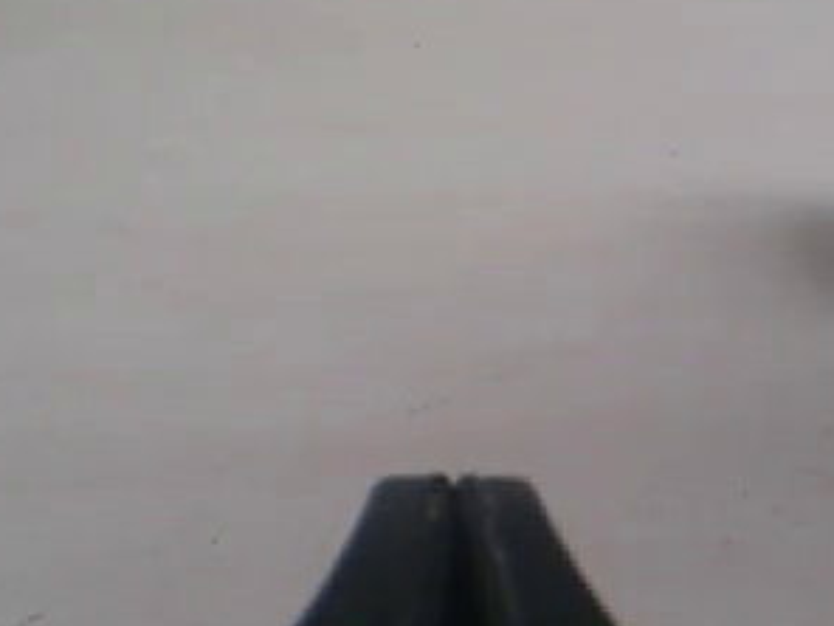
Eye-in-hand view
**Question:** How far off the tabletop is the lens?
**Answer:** 266 millimeters

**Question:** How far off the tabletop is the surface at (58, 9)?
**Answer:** 0 millimeters

